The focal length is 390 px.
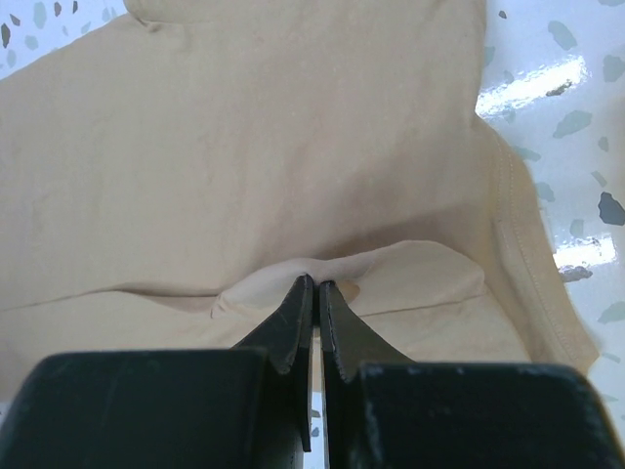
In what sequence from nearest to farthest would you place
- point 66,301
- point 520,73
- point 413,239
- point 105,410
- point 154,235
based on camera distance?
point 105,410 → point 520,73 → point 413,239 → point 154,235 → point 66,301

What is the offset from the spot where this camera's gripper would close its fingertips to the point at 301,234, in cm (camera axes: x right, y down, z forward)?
(-1.3, -2.3, 14.5)

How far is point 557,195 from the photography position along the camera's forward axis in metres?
0.232

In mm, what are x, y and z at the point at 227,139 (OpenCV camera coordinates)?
(-72, -79, 298)

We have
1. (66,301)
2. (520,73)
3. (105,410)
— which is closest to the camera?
(105,410)

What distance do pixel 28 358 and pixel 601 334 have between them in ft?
1.872

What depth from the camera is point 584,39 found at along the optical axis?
210 mm

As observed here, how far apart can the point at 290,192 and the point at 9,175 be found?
316 mm

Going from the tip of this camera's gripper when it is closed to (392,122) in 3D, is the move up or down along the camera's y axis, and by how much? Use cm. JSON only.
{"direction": "up", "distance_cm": 9.6}

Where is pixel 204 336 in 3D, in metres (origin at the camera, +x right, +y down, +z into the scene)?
(-0.106, 0.088, 0.351)

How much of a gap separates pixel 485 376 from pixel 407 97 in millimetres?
243

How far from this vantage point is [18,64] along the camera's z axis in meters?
0.354

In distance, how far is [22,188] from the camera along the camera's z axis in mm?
388

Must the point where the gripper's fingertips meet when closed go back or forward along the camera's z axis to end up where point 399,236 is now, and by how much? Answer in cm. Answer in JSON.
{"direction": "forward", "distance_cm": 12.0}

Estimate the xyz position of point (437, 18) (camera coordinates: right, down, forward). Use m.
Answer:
(0.072, -0.136, 0.232)

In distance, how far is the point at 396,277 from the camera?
0.248 metres

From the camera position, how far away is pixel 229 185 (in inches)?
12.05

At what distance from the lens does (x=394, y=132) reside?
0.255 metres

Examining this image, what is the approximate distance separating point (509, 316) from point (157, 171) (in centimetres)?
29.6

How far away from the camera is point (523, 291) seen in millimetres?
250

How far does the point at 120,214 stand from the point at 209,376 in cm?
36.5

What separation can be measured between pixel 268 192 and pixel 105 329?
0.242 m

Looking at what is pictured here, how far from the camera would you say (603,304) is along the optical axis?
236 mm

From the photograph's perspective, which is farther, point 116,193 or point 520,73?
point 116,193

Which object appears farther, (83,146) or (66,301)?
(66,301)

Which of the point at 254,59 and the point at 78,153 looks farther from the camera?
the point at 78,153

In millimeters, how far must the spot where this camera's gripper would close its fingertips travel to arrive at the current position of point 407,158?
142
